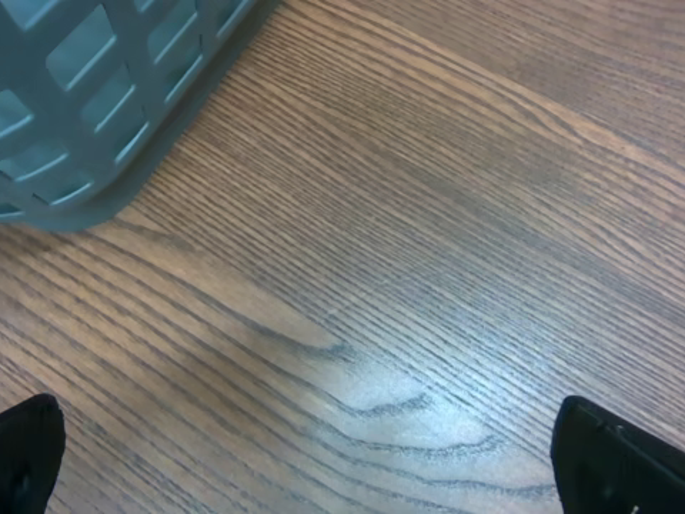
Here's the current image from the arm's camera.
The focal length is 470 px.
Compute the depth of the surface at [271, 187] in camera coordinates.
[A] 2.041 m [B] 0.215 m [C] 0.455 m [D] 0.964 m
B

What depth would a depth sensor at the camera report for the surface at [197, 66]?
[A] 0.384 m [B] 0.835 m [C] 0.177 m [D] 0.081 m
C

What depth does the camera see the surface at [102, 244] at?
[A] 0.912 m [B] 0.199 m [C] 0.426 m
B

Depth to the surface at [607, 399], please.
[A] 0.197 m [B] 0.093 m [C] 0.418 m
A

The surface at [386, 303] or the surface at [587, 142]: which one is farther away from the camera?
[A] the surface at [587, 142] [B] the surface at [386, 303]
A

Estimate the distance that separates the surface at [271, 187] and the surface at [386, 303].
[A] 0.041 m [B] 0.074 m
B

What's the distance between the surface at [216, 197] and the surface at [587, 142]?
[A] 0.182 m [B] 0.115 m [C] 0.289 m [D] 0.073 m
A

